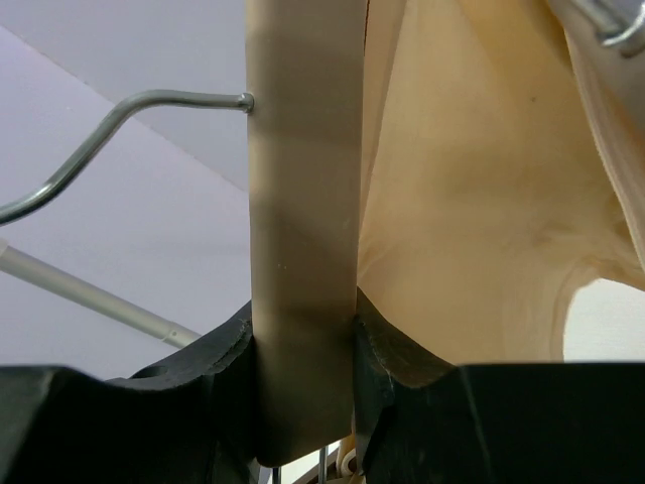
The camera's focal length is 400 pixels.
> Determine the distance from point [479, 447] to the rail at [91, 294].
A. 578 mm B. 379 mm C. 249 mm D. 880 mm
B.
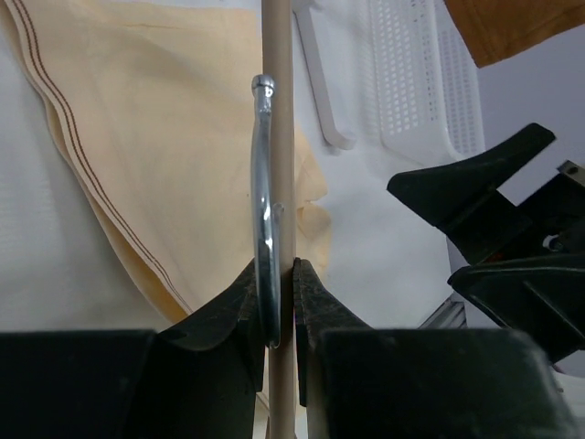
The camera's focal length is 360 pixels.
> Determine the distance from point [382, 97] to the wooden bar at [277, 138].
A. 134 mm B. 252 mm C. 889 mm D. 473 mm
D.
